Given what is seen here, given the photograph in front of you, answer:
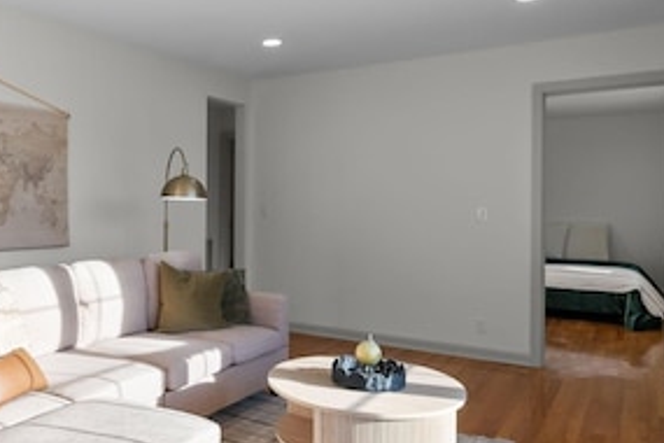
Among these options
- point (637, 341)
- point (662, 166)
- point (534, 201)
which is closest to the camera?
point (534, 201)

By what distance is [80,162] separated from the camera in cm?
403

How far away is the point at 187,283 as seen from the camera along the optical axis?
3.83 m

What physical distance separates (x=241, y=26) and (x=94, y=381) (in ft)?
8.68

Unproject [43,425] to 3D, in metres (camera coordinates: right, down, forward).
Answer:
(-1.03, 0.73, 2.03)

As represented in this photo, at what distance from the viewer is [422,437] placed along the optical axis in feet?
8.29

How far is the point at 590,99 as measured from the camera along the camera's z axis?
299 inches

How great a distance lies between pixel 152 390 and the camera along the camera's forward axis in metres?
2.85

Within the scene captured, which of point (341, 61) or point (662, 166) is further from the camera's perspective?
point (662, 166)

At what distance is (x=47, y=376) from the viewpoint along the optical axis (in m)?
2.60

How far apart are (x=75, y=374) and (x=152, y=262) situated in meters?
1.34

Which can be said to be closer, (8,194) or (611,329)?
(8,194)

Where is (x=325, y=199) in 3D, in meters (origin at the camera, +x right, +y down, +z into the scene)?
(-0.14, -0.21, 5.87)

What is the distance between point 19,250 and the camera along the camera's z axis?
3.54 metres

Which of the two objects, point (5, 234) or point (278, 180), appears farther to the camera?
point (278, 180)

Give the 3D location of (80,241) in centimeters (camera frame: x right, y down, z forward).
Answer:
(-178, 14, 406)

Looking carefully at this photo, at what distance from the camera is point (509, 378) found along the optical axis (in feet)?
15.9

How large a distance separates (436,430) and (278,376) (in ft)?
2.27

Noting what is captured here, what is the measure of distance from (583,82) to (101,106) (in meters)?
3.53

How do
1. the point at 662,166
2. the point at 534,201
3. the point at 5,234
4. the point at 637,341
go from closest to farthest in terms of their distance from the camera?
the point at 5,234
the point at 534,201
the point at 637,341
the point at 662,166

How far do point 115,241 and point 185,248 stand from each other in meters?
0.88

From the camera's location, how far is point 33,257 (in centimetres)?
366

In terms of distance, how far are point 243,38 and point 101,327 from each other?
7.77ft
